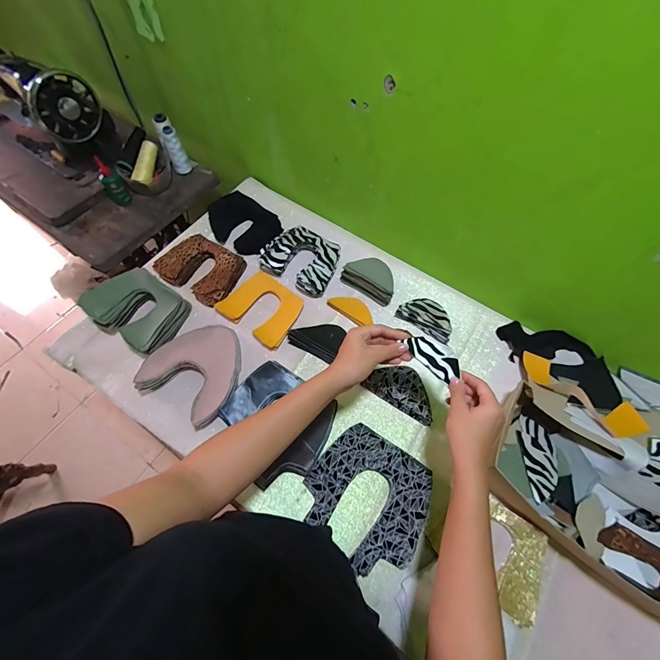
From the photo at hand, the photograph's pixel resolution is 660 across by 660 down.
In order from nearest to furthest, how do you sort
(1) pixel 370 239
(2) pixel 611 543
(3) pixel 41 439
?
(2) pixel 611 543
(1) pixel 370 239
(3) pixel 41 439

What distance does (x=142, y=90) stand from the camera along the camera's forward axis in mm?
896

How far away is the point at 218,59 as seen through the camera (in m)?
0.699

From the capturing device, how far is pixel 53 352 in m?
0.639

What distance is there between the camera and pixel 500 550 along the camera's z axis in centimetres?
52.7

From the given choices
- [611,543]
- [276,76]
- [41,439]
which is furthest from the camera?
[41,439]

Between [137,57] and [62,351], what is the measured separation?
750 mm

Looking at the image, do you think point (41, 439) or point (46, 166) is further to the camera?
point (41, 439)

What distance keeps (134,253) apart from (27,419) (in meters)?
1.073

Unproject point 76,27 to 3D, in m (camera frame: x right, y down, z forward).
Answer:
(-0.760, -0.906, 0.982)

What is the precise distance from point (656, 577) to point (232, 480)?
62.0 cm

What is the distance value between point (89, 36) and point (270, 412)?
4.426 feet

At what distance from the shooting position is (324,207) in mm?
793

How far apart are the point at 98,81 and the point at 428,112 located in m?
1.247

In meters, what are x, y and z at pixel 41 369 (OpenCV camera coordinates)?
(-1.276, 0.175, 1.449)

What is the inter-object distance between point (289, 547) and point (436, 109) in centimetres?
64.7

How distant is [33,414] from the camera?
1.352m

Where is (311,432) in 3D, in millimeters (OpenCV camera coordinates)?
(-32, 178, 573)

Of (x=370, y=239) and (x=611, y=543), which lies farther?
(x=370, y=239)

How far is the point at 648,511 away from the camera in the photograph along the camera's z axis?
19.96 inches

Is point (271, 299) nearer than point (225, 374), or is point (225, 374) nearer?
point (225, 374)

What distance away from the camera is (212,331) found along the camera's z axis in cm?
63.3

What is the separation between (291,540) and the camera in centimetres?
42.0
